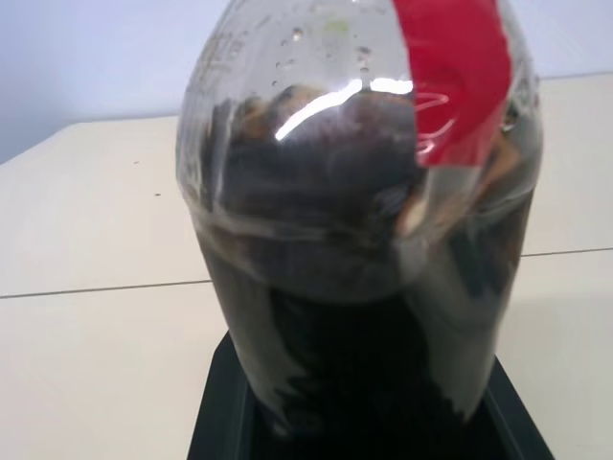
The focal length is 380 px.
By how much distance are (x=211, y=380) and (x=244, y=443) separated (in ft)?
0.04

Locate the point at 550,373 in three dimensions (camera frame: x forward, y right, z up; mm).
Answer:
(141, 92, -53)

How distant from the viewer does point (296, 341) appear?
0.204 feet

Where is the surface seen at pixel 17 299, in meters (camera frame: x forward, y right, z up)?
(0.211, -0.164, -0.038)

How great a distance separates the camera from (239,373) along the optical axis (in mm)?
64

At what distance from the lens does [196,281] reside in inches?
8.24

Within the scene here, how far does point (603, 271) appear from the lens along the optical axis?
18.5 centimetres

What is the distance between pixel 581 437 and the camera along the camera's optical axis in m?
0.12

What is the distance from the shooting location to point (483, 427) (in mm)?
62

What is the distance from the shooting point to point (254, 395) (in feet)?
0.21

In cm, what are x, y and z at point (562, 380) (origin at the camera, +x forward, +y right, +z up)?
(13.8, 9.5, -5.5)

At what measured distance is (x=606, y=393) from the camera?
0.13 m

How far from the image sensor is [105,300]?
20.2 cm
